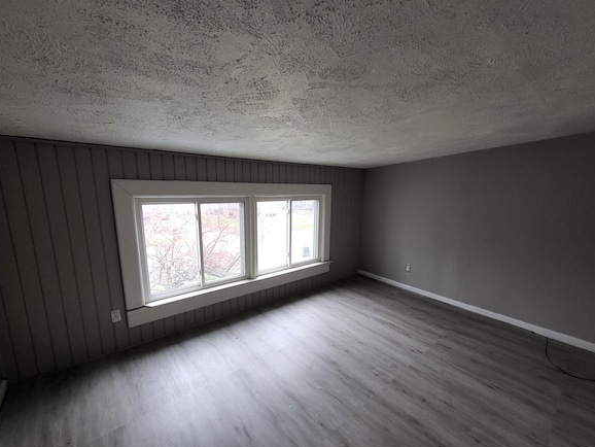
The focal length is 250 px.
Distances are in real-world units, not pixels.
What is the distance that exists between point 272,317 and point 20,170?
268cm

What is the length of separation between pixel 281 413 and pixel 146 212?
2.22 metres

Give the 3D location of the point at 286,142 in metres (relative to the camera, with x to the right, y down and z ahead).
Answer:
(-0.09, -0.71, 2.23)

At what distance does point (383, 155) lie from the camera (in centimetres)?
302

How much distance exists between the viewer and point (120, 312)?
249 cm

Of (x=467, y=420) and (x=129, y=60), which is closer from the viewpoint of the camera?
(x=129, y=60)

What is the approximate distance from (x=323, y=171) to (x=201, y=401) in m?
3.27

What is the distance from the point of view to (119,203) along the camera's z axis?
2370 millimetres

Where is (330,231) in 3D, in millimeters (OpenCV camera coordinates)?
(585, 144, 4237)

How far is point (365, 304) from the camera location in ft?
11.5

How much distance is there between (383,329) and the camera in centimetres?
286

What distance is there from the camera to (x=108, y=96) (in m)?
1.14

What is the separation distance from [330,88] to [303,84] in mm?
126

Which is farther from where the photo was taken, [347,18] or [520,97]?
[520,97]

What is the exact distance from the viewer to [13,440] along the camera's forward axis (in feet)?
5.29

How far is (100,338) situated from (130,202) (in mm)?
1321

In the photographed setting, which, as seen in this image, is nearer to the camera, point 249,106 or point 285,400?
point 249,106

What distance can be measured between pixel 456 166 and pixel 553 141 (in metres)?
0.93

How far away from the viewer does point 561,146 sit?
2474 mm

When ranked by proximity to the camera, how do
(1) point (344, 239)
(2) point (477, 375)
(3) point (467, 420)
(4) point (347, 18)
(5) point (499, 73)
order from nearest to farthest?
(4) point (347, 18), (5) point (499, 73), (3) point (467, 420), (2) point (477, 375), (1) point (344, 239)

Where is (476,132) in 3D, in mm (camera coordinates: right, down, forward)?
(1475, -743, 2023)

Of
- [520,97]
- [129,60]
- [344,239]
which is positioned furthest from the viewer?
[344,239]

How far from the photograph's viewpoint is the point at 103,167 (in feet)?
7.55
